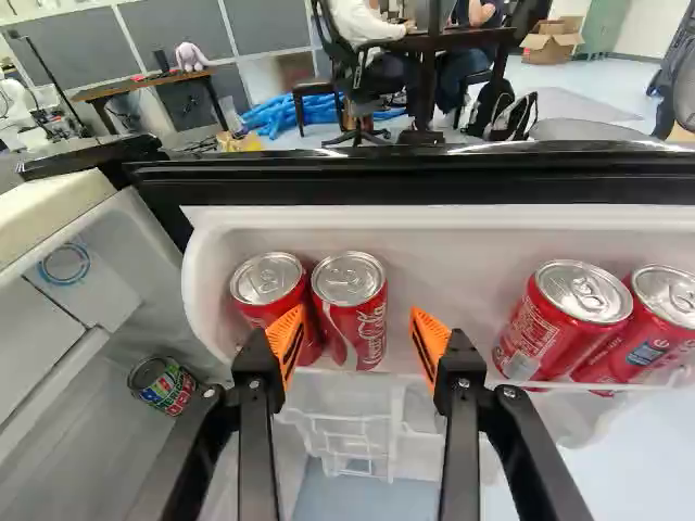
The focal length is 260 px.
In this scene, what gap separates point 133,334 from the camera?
38.4 cm

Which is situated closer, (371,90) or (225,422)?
(225,422)

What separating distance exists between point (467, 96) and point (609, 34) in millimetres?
4921

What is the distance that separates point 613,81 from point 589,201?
18.063 feet

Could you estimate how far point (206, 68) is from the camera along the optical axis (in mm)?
2160

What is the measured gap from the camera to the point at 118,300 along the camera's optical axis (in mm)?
282

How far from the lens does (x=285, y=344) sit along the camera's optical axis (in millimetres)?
148

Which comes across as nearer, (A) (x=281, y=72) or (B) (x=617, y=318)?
(B) (x=617, y=318)

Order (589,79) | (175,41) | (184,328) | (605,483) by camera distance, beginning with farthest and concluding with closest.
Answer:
1. (589,79)
2. (175,41)
3. (605,483)
4. (184,328)

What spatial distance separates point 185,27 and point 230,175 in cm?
336.0

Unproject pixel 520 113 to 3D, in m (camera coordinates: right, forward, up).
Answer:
(1.204, 1.906, 1.156)

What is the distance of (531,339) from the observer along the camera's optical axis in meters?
0.184

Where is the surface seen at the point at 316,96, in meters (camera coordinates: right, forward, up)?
(-0.428, 2.672, 1.790)

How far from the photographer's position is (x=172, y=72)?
2223mm

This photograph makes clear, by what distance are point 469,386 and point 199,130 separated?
336.0cm

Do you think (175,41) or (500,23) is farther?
(175,41)

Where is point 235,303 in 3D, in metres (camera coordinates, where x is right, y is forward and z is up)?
(-0.090, 0.190, -0.025)

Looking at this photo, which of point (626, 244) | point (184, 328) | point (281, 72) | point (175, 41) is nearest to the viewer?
point (626, 244)

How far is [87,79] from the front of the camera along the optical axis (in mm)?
2099

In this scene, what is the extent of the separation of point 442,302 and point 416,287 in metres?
0.030

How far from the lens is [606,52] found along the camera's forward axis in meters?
4.653

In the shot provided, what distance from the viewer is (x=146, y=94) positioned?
232.4 centimetres

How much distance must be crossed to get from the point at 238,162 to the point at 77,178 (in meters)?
0.107
